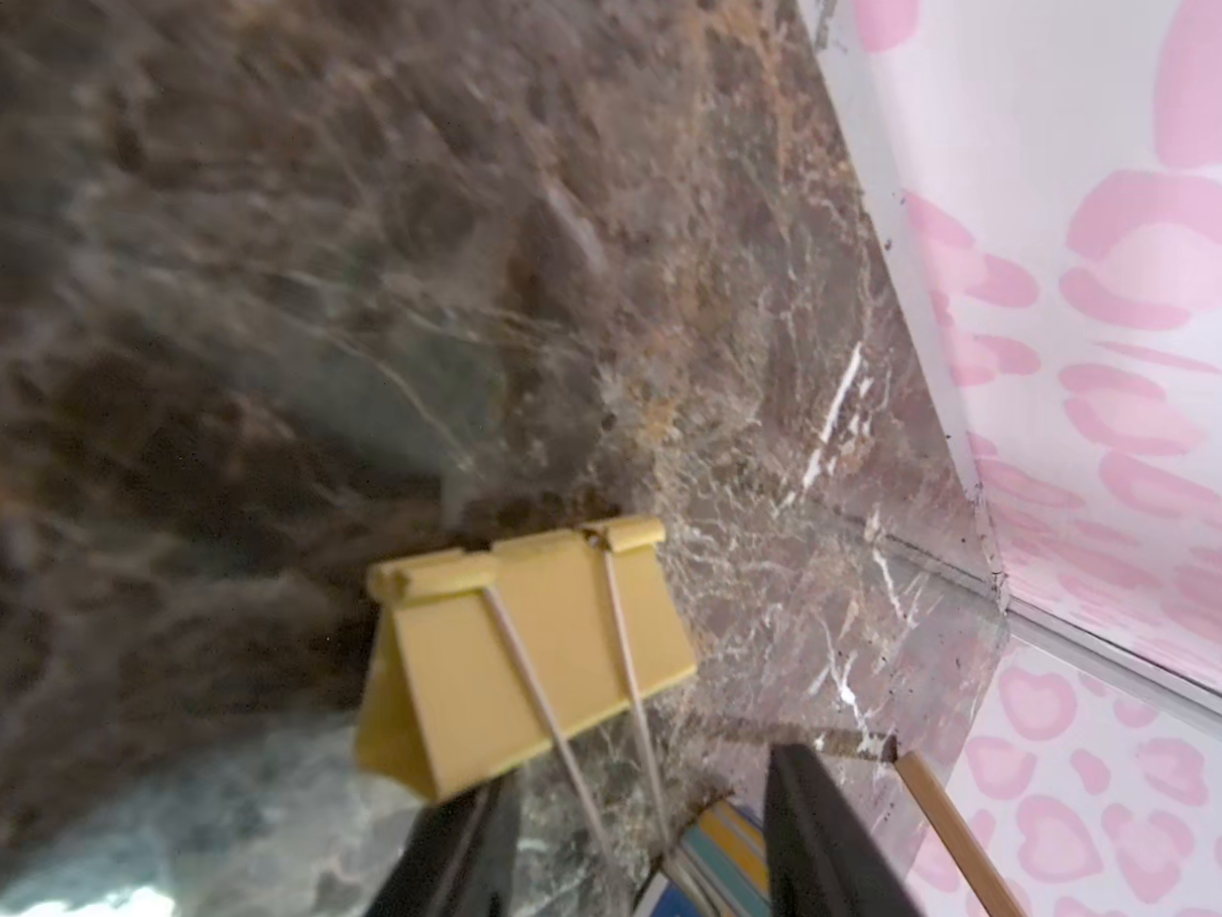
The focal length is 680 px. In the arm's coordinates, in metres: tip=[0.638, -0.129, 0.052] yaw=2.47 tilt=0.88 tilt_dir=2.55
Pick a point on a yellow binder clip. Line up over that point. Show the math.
Yellow binder clip: at (525, 662)
Spot straight below the gripper: (507, 671)
Offset right in the picture ≈ -0.007 m, ignoring height (the point only appears right of the landing spot because of the viewpoint)
Offset up in the picture ≈ 0.017 m
Picture right, in the arm's axes = (cos(yaw), sin(yaw)) = (cos(2.47), sin(2.47)) = (-0.783, 0.622)
Picture up, in the arm's axes = (-sin(yaw), cos(yaw)) = (-0.622, -0.783)
Move = offset right · picture right + offset up · picture up = -0.007 · (-0.783, 0.622) + 0.017 · (-0.622, -0.783) = (-0.005, -0.018) m
New position = tip + move = (0.638, -0.129) + (-0.005, -0.018) = (0.633, -0.147) m
Distance to move = √((-0.005)² + (-0.018)²) = 0.019 m
Lined up before the move (within 0.02 m)? 0.019 < 0.02, so yes
